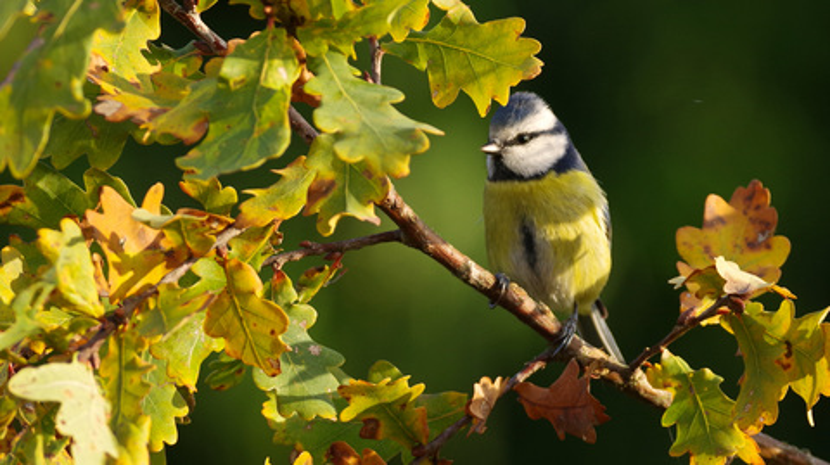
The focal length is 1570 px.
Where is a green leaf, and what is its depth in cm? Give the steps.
Position in the image: (246, 108)
Edge pixels: (210, 177), (284, 30)
Span in pixels = √((284 − 210)² + (177 − 30)²) = 165 px
True span ≈ 5.5 cm
Depth = focal length × true span ÷ span in pixels = 1570 × 5.5 ÷ 165 = 52.3 cm
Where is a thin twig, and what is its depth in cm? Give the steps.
Position in the image: (140, 299)
Edge pixels: (78, 353), (234, 227)
Span in pixels = √((234 − 78)² + (353 − 227)²) = 201 px
True span ≈ 6.7 cm
Depth = focal length × true span ÷ span in pixels = 1570 × 6.7 ÷ 201 = 52.3 cm
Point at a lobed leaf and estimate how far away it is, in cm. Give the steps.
Position in the image: (301, 362)
Edge pixels: (282, 272), (310, 419)
Span in pixels = √((310 − 282)² + (419 − 272)²) = 150 px
True span ≈ 5.7 cm
Depth = focal length × true span ÷ span in pixels = 1570 × 5.7 ÷ 150 = 59.7 cm
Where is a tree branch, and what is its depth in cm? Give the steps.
Position in the image: (467, 417)
Edge pixels: (412, 462), (557, 348)
Span in pixels = √((557 − 412)² + (462 − 348)²) = 184 px
True span ≈ 8.0 cm
Depth = focal length × true span ÷ span in pixels = 1570 × 8.0 ÷ 184 = 68.3 cm
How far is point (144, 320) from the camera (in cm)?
51.6
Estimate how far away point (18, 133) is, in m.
0.486
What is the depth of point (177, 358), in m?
0.575
